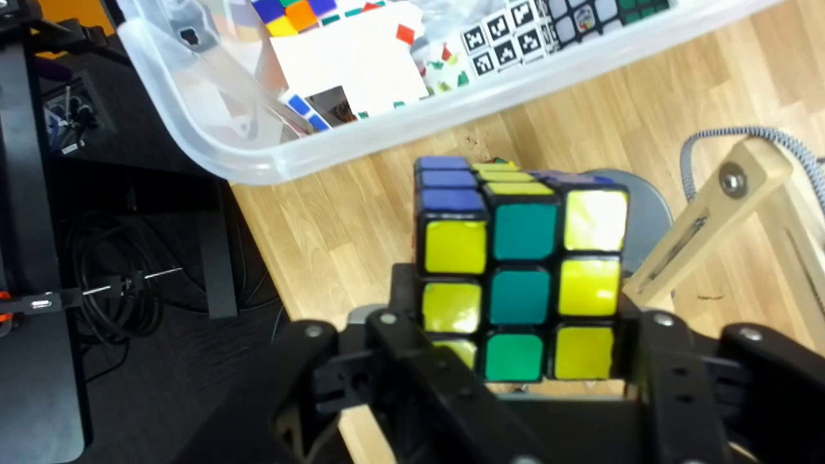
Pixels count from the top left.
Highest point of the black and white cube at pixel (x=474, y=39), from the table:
14.1 cm
